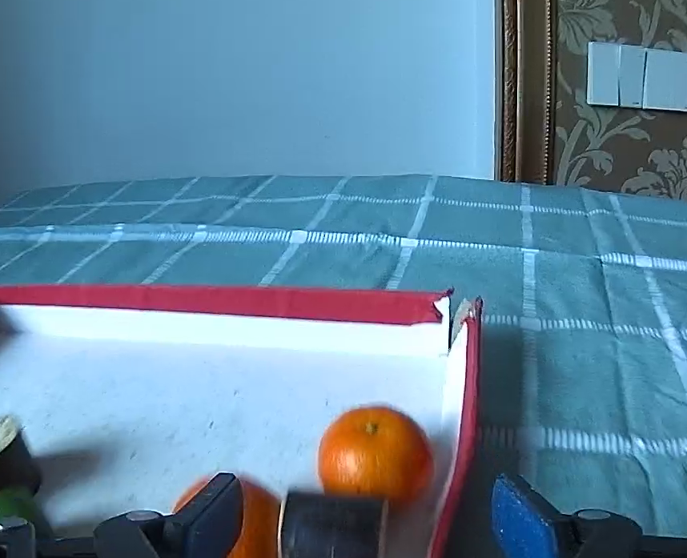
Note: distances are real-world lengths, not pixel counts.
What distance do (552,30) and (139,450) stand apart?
28.23 inches

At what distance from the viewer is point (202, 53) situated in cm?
80.5

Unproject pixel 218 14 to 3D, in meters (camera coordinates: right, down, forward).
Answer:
(-0.179, -0.379, 0.782)

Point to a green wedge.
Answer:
(6, 508)

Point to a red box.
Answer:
(455,450)

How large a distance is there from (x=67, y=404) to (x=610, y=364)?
11.63 inches

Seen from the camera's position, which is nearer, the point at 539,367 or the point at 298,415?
the point at 298,415

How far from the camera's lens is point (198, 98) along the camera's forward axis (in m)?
0.83

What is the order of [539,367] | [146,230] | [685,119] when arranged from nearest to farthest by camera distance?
1. [539,367]
2. [146,230]
3. [685,119]

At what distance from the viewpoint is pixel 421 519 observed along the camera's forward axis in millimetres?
212

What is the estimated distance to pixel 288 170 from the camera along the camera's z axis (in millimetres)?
877

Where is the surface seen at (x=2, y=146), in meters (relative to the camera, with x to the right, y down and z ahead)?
(-0.553, -0.229, 0.847)

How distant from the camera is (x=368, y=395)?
0.29m

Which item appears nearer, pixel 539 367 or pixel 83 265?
pixel 539 367

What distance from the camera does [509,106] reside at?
756mm

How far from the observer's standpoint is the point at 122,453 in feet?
0.85

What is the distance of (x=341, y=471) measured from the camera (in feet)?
0.68

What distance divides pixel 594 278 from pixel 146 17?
2.339 feet

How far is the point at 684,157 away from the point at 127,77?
0.83 m
